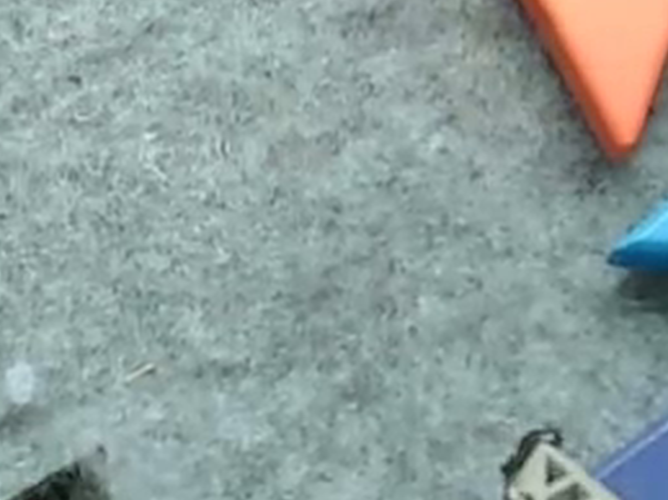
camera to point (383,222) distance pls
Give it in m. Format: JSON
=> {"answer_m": 0.152}
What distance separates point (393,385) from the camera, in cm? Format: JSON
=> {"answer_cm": 14.7}
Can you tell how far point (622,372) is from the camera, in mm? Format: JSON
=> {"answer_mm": 144}
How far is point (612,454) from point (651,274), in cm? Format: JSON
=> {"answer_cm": 2.4}
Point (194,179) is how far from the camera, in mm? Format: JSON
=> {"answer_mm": 157}
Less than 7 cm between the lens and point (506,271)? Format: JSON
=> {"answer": false}
